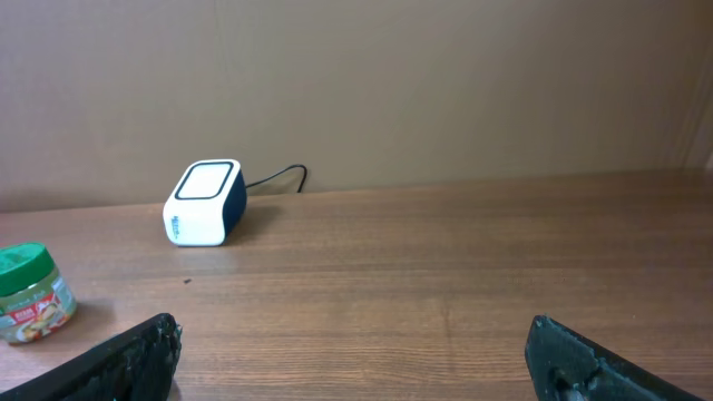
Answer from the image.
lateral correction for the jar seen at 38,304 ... left
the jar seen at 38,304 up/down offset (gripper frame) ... down by 17.2 cm
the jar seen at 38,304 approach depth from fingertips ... 20.7 cm
